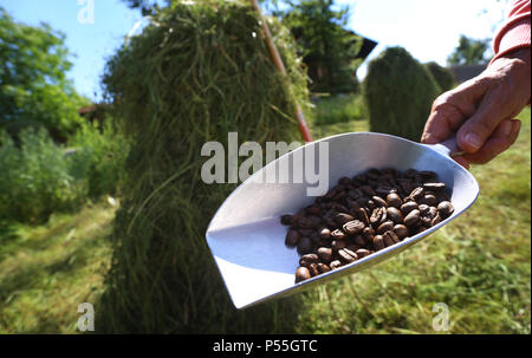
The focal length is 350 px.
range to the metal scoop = 0.243 metres
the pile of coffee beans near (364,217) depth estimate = 0.221 metres
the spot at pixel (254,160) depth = 0.327 metres
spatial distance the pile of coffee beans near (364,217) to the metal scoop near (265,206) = 0.066 metres
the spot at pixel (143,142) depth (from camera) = 0.338 metres
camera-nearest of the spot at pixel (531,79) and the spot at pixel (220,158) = The spot at pixel (531,79)
